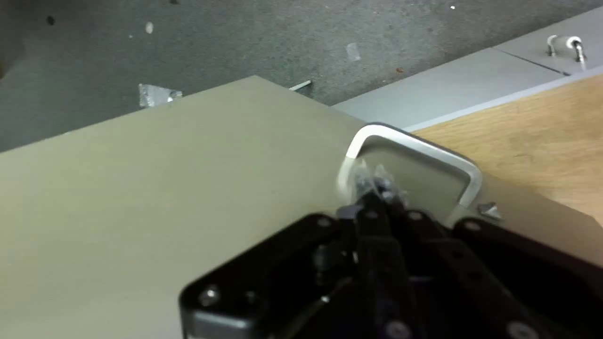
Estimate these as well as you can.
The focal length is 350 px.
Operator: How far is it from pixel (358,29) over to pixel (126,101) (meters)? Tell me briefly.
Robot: The direct distance between pixel (358,29) and pixel (126,101) works out to 1.30 meters.
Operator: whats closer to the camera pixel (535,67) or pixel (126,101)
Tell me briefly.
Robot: For pixel (535,67) versus pixel (126,101), closer to the camera is pixel (535,67).
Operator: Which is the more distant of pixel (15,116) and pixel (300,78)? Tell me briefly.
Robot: For pixel (15,116) versus pixel (300,78), the deeper object is pixel (15,116).
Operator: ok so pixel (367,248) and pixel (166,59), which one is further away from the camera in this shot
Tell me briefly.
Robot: Of the two, pixel (367,248) and pixel (166,59), the farther is pixel (166,59).
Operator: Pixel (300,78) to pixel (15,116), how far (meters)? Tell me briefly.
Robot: distance from pixel (300,78) to pixel (15,116) is roughly 1.96 meters
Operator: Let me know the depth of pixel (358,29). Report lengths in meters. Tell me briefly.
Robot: The range from the camera to pixel (358,29) is 1.37 meters.
